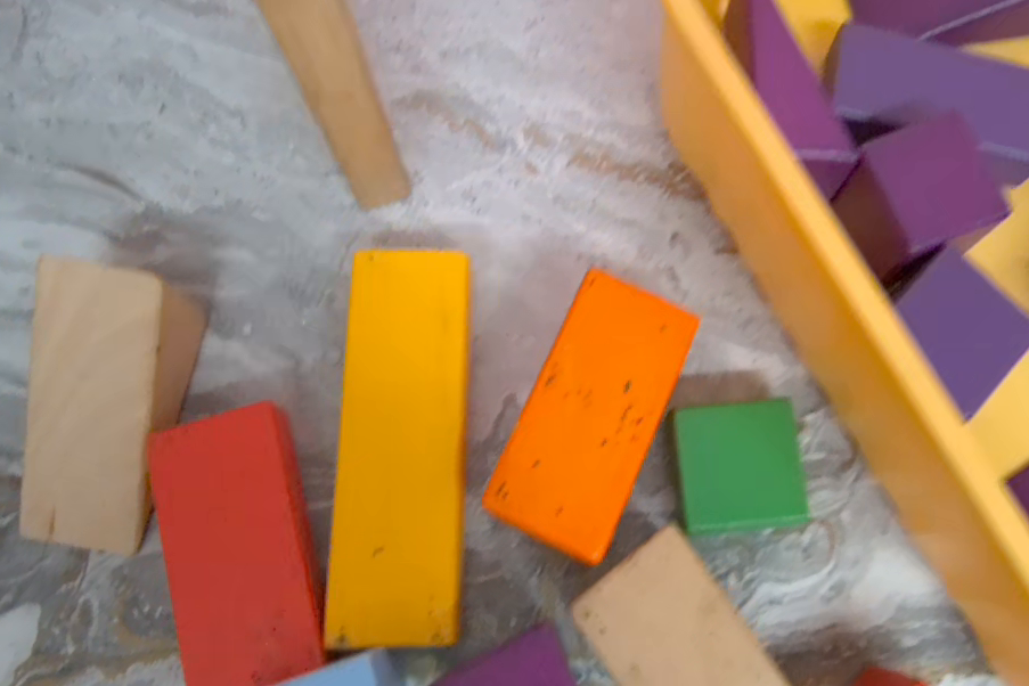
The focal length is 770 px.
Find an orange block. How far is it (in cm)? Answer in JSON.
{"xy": [560, 488], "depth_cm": 16.9}
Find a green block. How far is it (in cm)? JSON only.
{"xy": [742, 478], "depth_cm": 18.6}
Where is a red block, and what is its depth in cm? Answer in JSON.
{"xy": [218, 464], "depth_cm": 18.0}
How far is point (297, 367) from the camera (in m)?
0.202
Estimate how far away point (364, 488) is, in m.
0.180
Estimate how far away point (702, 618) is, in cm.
16.3
